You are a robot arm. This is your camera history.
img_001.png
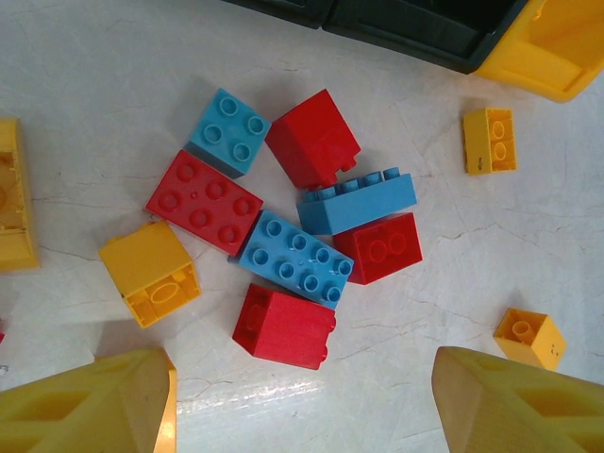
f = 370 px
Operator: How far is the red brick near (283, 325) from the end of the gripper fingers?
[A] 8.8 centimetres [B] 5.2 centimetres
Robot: A
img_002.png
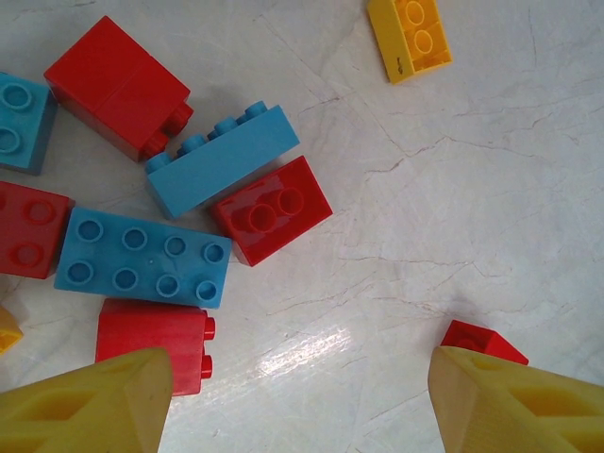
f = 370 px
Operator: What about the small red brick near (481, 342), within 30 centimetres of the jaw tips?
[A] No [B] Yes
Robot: B
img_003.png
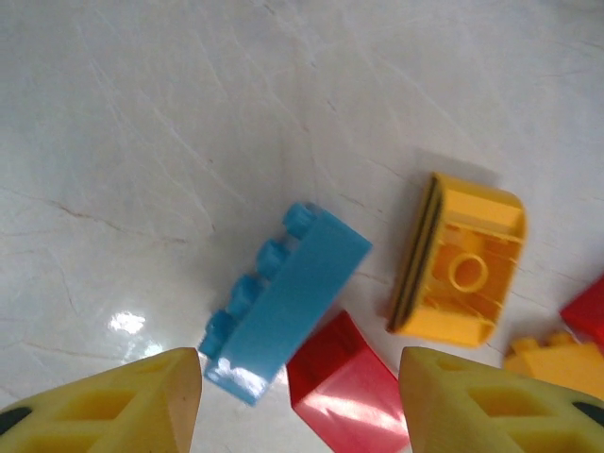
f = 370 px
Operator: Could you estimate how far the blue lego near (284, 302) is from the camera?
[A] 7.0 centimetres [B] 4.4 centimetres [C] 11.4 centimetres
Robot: C
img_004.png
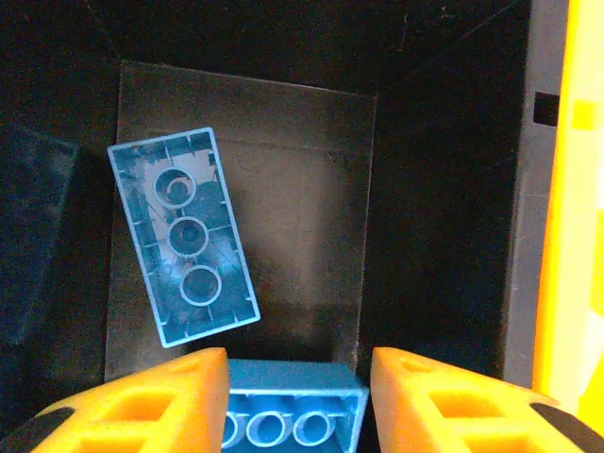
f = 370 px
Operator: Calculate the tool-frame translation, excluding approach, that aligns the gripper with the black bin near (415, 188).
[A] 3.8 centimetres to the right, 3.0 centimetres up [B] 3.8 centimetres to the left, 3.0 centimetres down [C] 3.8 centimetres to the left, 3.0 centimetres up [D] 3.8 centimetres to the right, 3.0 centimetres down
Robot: A
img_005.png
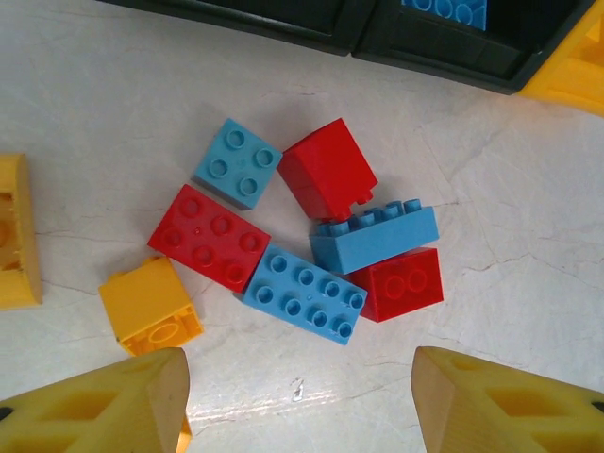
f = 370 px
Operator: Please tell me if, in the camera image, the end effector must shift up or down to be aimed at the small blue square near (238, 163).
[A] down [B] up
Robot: B
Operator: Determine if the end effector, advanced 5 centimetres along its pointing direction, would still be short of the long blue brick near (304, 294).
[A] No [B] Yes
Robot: B
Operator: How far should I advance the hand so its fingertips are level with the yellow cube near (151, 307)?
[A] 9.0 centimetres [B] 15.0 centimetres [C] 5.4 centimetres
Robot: C
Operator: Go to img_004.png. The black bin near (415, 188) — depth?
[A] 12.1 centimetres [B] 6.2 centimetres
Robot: A
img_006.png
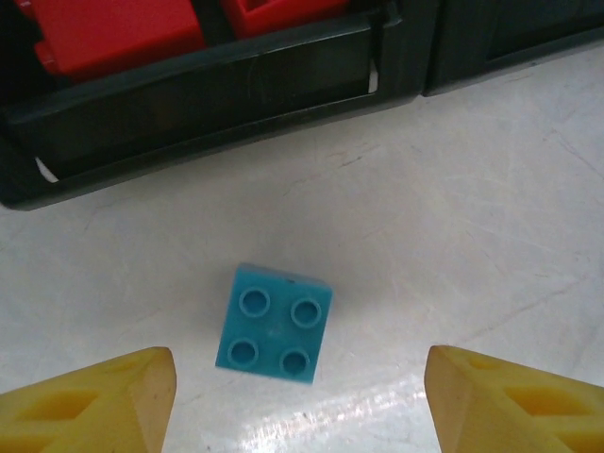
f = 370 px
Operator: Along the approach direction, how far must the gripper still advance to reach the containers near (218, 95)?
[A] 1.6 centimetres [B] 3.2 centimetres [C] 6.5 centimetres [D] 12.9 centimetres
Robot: B
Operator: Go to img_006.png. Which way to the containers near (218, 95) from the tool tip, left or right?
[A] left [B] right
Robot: A
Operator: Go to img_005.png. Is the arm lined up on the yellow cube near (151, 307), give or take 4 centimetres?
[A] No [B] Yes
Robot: A
